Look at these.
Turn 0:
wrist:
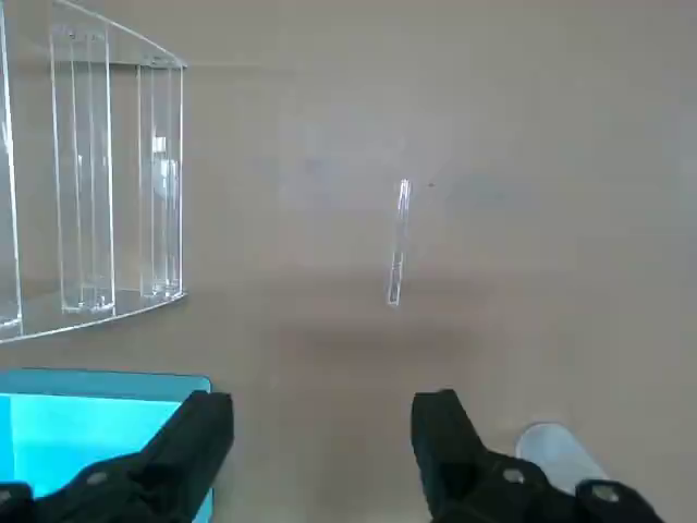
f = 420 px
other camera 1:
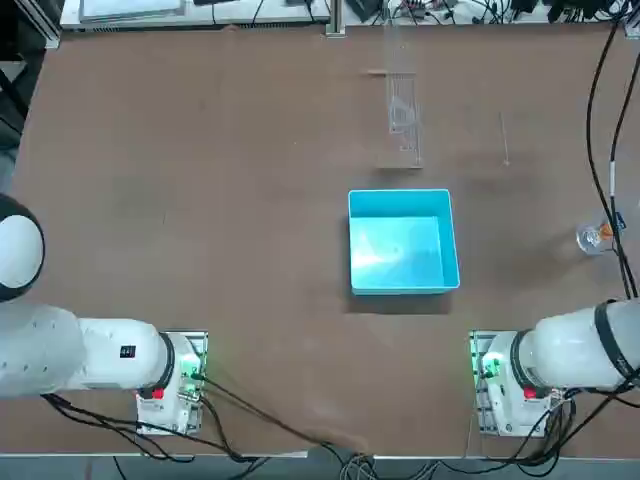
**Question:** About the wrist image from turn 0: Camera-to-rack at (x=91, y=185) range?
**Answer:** about 22.7in

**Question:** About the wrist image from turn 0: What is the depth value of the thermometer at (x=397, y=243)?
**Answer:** about 23.0in

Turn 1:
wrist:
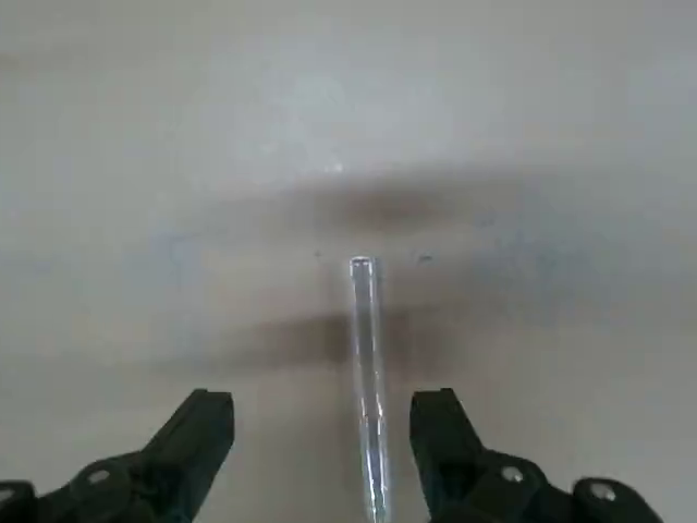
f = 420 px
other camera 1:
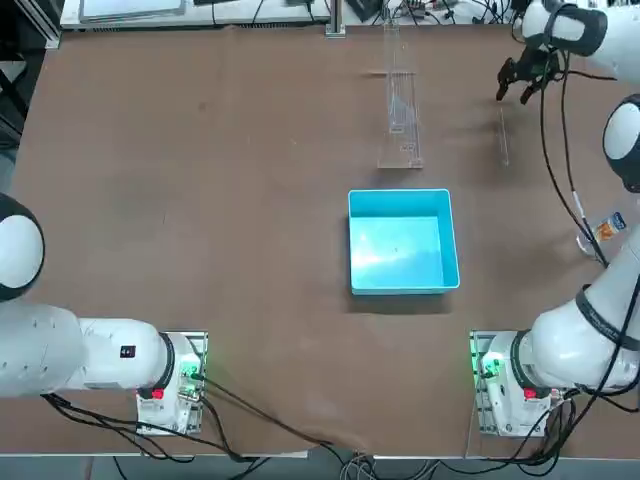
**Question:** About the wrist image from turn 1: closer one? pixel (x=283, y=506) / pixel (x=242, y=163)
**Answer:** pixel (x=242, y=163)

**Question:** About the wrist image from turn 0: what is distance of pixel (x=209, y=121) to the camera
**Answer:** about 22.2in

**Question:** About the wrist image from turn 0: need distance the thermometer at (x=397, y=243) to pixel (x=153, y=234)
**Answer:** about 13.4in

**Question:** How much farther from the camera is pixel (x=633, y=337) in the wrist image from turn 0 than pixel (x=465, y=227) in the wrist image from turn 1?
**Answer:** 14.3in

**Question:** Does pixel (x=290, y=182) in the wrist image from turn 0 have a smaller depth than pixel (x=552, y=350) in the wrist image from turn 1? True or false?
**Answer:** false

